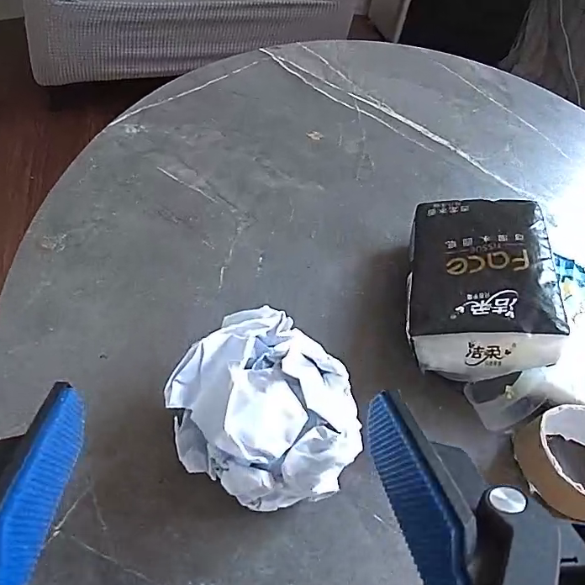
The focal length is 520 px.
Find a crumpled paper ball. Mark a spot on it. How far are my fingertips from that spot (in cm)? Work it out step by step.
Where the fingertips would meet: pixel (220, 394), depth ≈ 13.1 cm
Crumpled paper ball: pixel (265, 406), depth ≈ 12.2 cm
Ahead = object depth − fingertip depth = 12.2 − 13.1 = -0.9 cm
Right of the fingertips ≈ 1.1 cm
Down from the fingertips ≈ 0.1 cm
Straight-line distance = √(ahead² + right² + down²) = √((-0.9)² + 1.1² + 0.1²) = 1.4 cm
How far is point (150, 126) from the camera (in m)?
0.24
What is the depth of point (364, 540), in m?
0.13
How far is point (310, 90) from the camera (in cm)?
28.0
